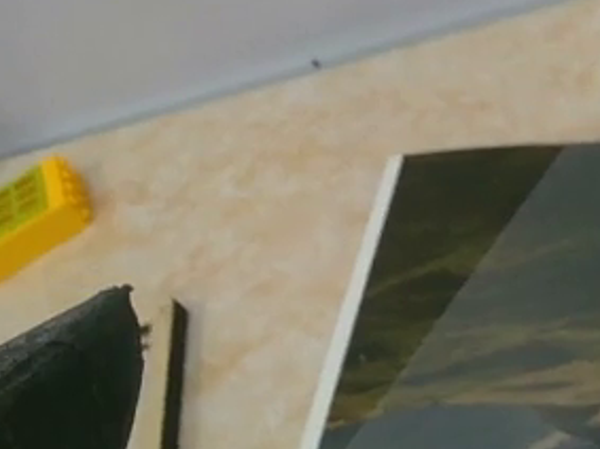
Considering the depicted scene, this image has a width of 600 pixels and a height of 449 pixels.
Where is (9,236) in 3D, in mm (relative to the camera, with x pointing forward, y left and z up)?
(731, 215, -8)

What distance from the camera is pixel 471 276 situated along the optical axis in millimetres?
551

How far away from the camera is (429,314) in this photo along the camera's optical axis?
549 mm

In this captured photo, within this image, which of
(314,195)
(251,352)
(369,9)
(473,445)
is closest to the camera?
(473,445)

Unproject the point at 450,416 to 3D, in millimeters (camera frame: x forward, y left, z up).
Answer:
(505, -84, -106)

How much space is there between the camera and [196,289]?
2.150 ft

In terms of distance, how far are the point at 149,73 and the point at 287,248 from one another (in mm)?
250

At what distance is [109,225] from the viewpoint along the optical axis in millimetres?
737

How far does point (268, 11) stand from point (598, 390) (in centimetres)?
41.3

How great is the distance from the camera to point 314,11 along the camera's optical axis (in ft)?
2.403

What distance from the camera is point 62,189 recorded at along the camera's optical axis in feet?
2.424

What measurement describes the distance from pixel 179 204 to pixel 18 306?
14.4 cm

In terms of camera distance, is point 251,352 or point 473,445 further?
point 251,352

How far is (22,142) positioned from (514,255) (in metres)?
0.510

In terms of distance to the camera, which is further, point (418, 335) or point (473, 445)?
point (418, 335)

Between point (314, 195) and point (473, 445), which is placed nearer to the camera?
point (473, 445)

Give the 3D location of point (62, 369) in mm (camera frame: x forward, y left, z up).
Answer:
(121, 29, -18)

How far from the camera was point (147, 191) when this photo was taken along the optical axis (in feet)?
2.433

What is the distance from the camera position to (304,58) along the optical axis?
0.766 m

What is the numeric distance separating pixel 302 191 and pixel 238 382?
148mm

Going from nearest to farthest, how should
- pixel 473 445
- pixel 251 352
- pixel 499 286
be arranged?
pixel 473 445, pixel 499 286, pixel 251 352

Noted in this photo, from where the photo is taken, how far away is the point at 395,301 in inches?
22.34

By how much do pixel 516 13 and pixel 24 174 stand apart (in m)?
0.408
